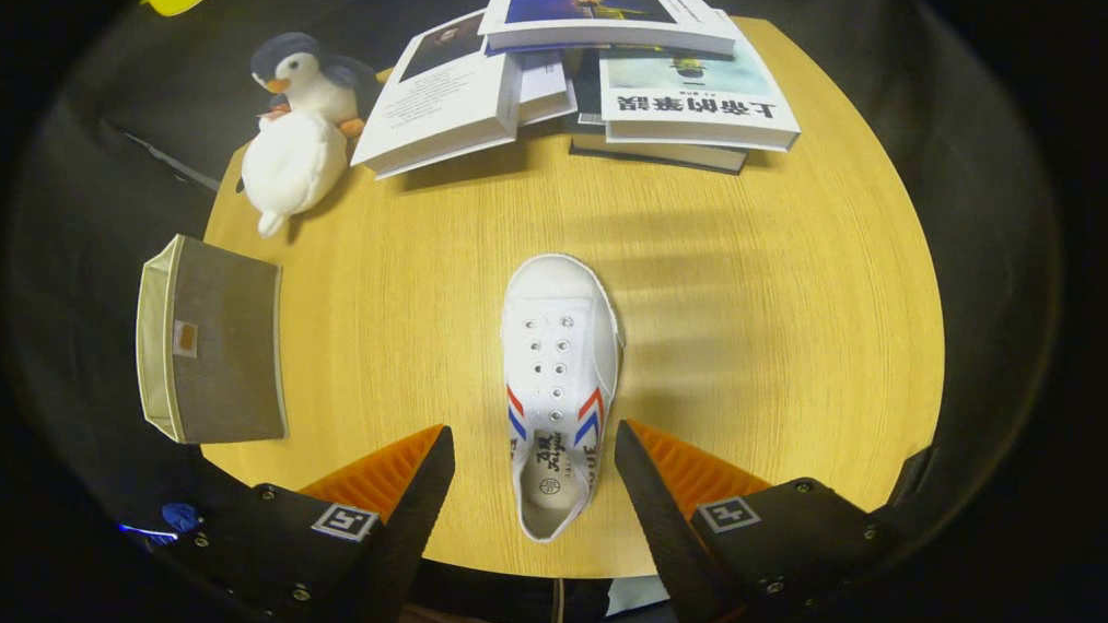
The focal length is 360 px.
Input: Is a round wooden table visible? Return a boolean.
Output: true
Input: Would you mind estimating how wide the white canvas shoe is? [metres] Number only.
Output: 0.075
